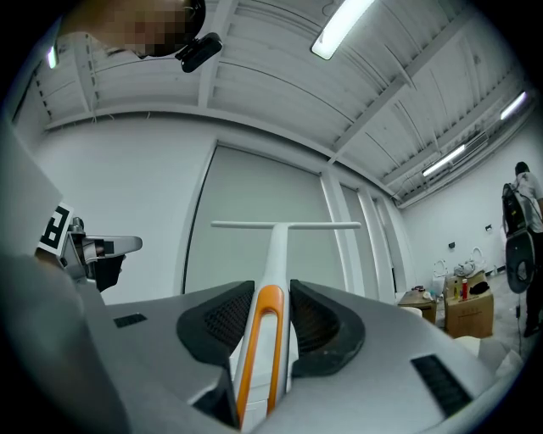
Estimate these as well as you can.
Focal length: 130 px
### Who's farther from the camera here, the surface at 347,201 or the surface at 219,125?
surface at 347,201

